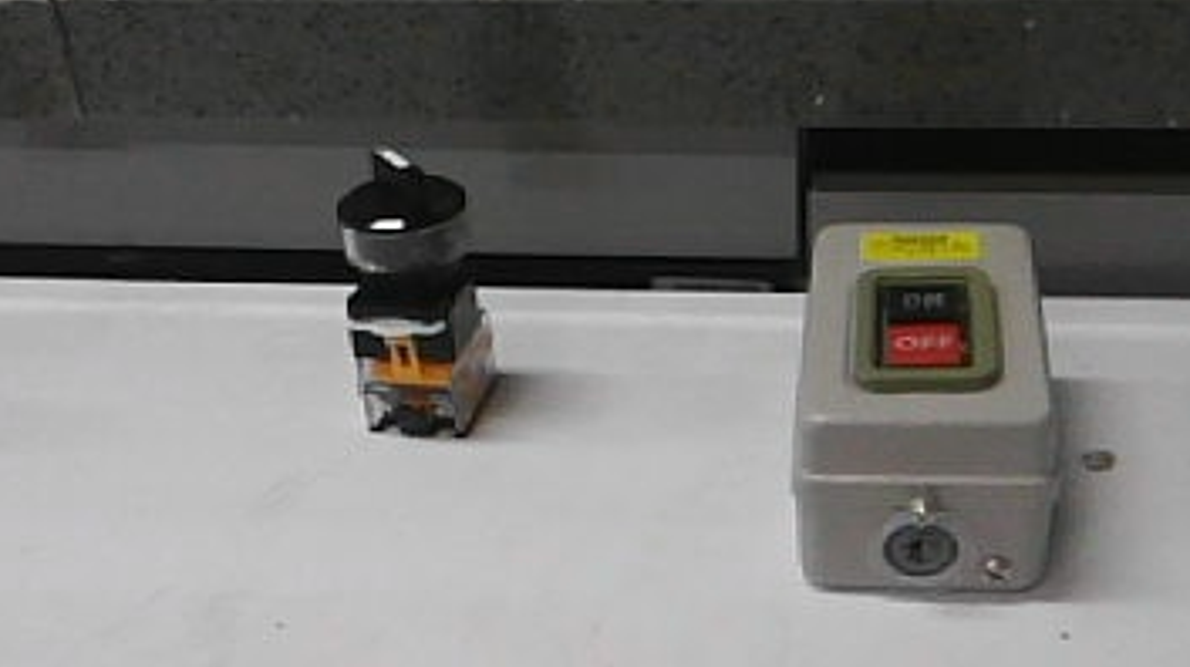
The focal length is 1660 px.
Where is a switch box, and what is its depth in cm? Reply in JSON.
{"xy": [925, 409], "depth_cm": 36.4}
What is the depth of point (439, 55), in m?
0.485
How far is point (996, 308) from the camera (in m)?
0.396
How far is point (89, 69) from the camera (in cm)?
50.5
